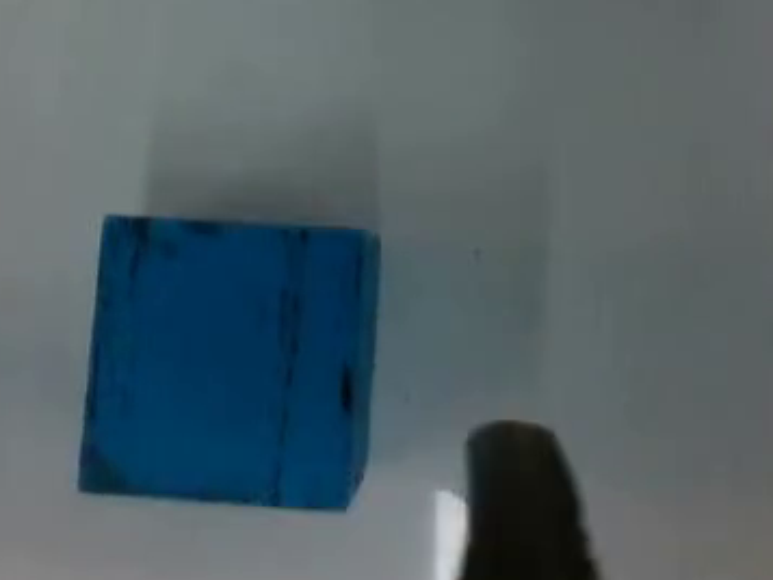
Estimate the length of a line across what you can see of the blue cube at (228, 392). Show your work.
Actual size ≈ 4.8 cm
Edge pixels: (221, 500), (240, 226)
Size in pixels = √((240 - 221)² + (500 - 226)²) = 275 px
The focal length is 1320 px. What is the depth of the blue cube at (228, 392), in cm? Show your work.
Depth = focal length × actual size / size in pixels = 1320 × 4.8 / 275 = 23.0 cm
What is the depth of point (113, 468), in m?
0.232
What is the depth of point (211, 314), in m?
0.234
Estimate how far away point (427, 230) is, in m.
0.284
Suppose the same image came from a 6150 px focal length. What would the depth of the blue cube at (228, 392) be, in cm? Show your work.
Depth = focal length × actual size / size in pixels = 6150 × 4.8 / 275 = 107.3 cm
